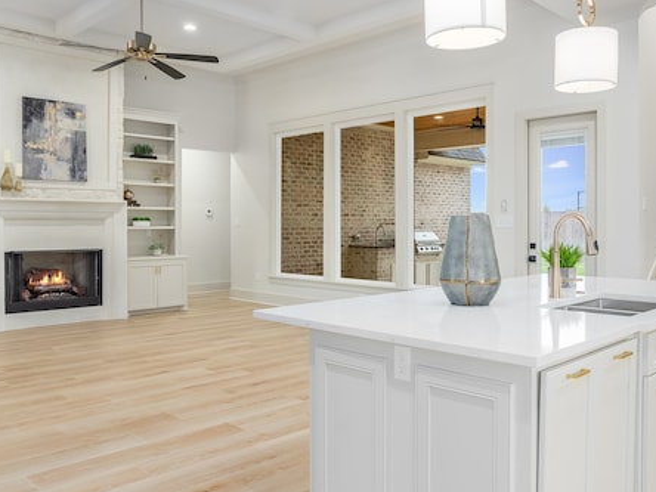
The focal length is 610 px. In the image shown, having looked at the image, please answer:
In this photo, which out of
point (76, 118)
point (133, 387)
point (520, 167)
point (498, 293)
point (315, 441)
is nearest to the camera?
point (315, 441)

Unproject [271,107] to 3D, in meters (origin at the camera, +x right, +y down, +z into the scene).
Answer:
(-0.81, -1.99, 8.76)

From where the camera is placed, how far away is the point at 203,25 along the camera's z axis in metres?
7.19

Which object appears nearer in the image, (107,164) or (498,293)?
(498,293)

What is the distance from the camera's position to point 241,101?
931 cm

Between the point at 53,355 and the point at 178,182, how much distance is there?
140 inches

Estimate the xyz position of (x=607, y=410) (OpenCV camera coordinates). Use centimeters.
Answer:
(86, 50, 184)

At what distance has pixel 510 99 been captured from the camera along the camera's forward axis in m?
6.00

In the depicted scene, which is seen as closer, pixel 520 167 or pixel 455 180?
pixel 520 167

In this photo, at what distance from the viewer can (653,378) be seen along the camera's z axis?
206 centimetres

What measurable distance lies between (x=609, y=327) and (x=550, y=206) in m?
4.18

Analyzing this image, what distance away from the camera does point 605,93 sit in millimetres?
5316

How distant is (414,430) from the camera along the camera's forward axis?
1.75 metres

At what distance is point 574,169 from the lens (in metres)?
5.68

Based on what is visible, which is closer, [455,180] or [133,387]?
[133,387]

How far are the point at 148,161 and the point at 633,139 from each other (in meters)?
5.86

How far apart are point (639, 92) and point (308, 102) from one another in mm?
4262

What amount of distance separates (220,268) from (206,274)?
0.28 meters

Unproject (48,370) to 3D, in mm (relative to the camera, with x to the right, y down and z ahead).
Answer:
(-2215, 983, 4906)

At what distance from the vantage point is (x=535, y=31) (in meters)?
5.79

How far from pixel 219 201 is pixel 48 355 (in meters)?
4.86

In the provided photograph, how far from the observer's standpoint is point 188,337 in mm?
6311

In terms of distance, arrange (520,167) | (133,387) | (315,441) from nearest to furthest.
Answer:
(315,441), (133,387), (520,167)
